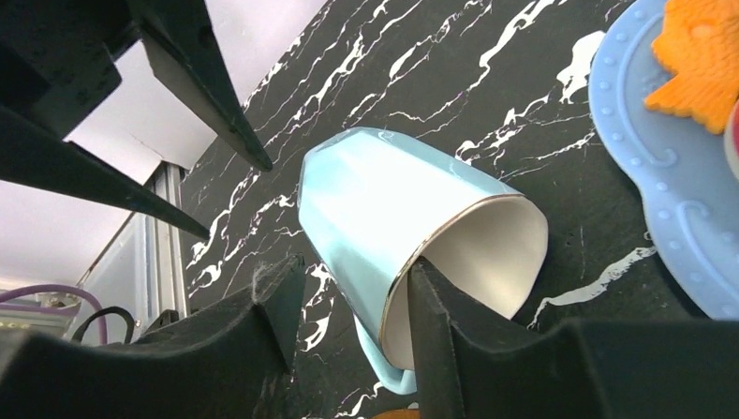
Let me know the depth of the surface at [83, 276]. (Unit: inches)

Roughly 23.6 in

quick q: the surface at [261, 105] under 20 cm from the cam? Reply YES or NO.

NO

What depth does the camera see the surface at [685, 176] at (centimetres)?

Roughly 15.0 cm

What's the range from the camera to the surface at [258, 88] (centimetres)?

Roughly 42.3 cm

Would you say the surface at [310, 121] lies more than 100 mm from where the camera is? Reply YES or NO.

YES

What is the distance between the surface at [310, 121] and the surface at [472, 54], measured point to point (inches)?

Roughly 5.8 in

